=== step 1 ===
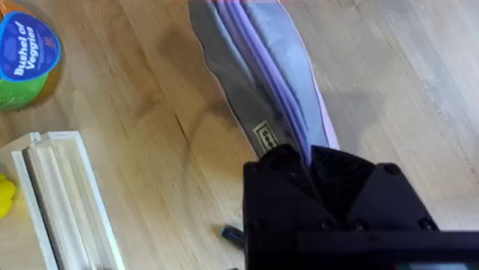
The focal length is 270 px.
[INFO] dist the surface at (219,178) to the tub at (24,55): 238 mm
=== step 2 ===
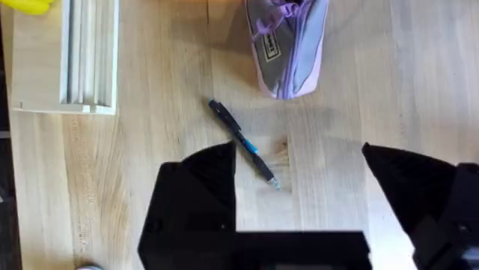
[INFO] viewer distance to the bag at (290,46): 272 mm
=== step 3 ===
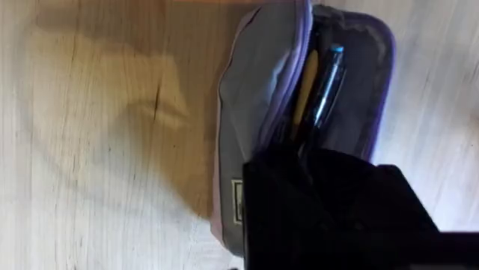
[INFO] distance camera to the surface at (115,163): 241 mm
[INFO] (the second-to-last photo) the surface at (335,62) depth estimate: 348 mm
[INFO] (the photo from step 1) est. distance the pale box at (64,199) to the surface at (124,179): 69 mm
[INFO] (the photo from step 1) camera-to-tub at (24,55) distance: 281 mm
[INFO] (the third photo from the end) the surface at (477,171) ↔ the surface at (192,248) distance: 287 mm
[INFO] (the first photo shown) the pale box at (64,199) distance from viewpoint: 314 mm
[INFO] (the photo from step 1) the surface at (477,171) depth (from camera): 243 mm
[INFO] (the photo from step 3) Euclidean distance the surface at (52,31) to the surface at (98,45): 33 mm
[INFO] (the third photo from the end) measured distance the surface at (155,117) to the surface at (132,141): 41 mm
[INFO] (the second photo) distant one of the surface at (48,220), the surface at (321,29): the surface at (48,220)
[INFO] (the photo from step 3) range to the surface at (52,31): 211 mm
